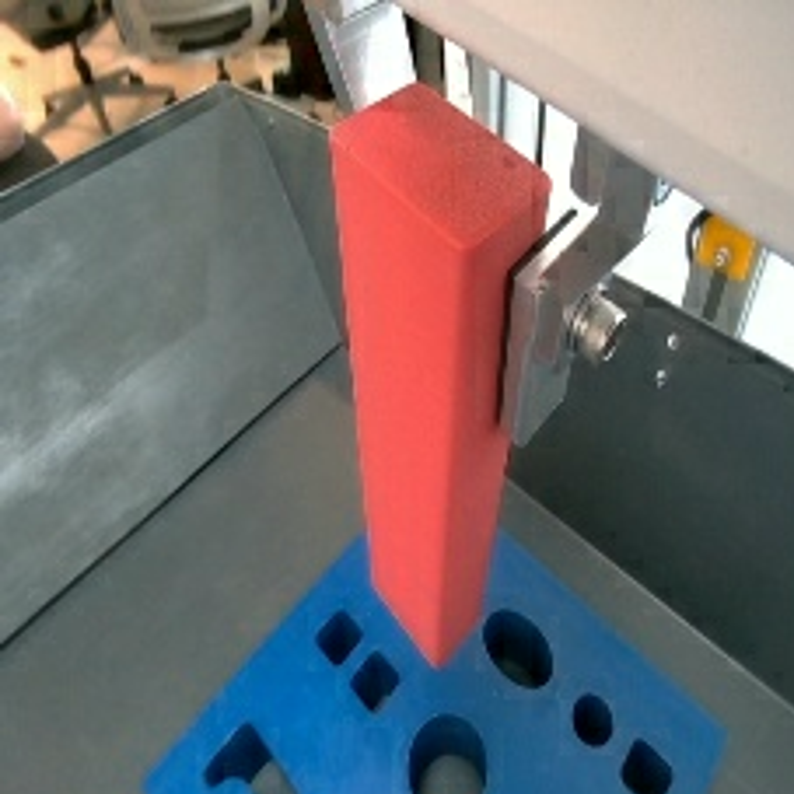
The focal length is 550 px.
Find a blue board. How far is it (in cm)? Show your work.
Location: (337, 760)
Opposite edges: (201, 715), (704, 715)
Apparent size = 704 - 201 = 503 px
Real size ≈ 28.5 cm
Distance from the camera = focal length · real size / apparent size = 550 · 28.5 / 503 = 31.2 cm
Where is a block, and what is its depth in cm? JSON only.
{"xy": [435, 211], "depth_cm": 10.4}
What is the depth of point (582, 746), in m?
0.295
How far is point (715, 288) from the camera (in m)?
0.358
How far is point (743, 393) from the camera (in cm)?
31.5
